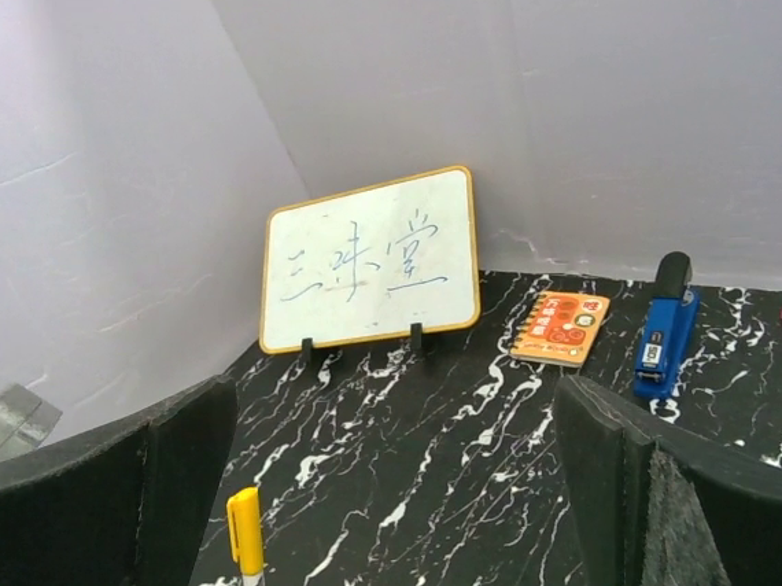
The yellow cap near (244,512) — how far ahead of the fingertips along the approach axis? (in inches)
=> Approx. 0.5 in.
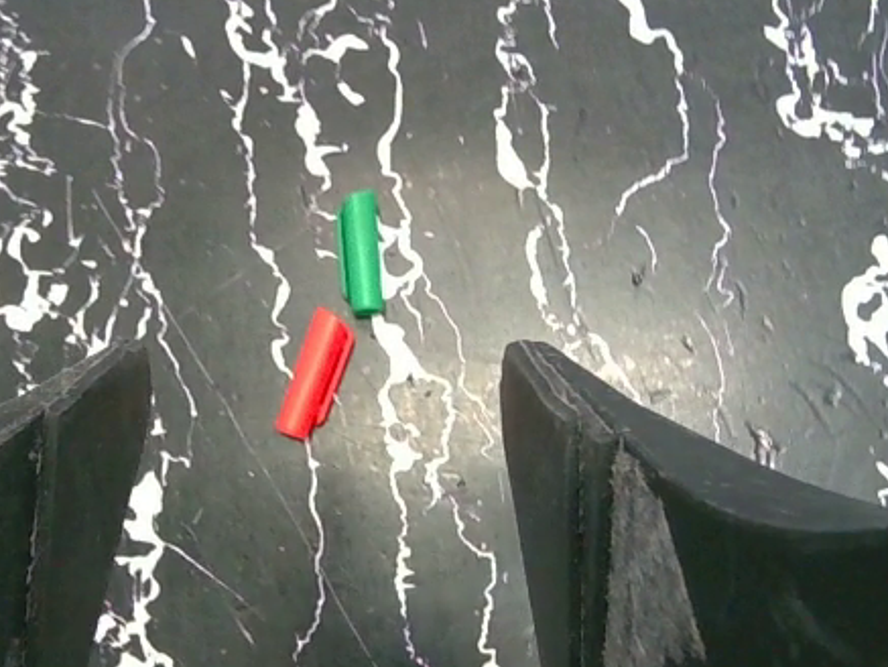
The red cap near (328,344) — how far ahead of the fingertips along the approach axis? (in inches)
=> Approx. 2.5 in.
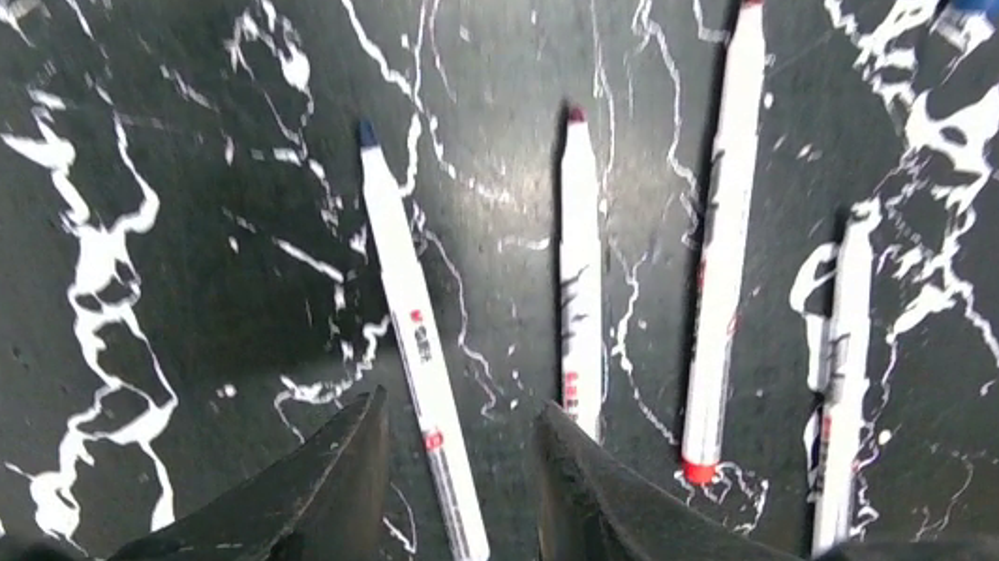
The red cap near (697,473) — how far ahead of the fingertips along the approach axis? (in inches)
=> Approx. 0.8 in.
